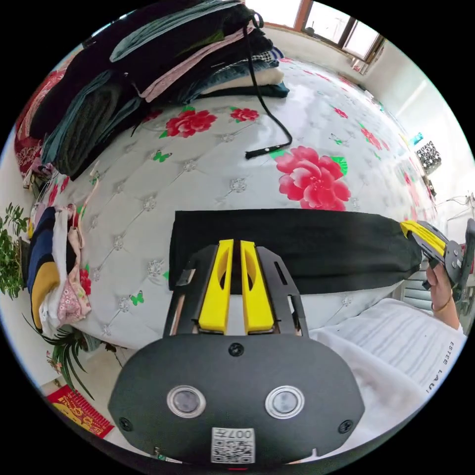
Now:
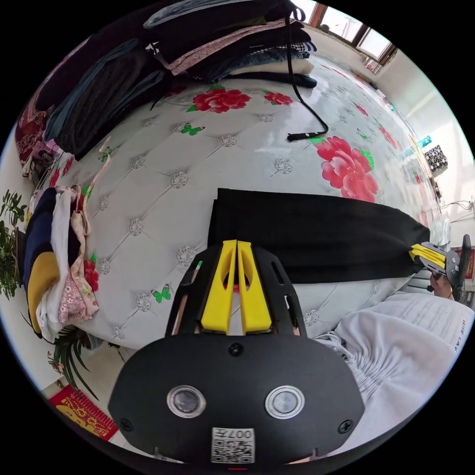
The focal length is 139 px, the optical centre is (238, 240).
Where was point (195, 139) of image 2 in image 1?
[163, 166]
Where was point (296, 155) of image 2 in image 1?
[253, 172]
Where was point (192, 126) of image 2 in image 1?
[162, 153]
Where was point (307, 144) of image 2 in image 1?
[266, 159]
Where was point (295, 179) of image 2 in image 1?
[248, 197]
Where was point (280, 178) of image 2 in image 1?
[234, 197]
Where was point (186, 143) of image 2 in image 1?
[156, 170]
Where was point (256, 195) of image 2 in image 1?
[210, 215]
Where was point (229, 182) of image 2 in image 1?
[187, 205]
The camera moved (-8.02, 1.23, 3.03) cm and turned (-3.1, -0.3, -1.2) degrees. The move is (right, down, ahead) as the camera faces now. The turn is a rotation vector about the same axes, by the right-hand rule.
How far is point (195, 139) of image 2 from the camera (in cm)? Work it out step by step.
In image 1: (163, 166)
Lens distortion: too large to triangulate
Estimated depth ≈ 22.7 cm
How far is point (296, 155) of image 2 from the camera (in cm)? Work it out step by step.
In image 1: (253, 172)
Lens distortion: too large to triangulate
Estimated depth ≈ 23.0 cm
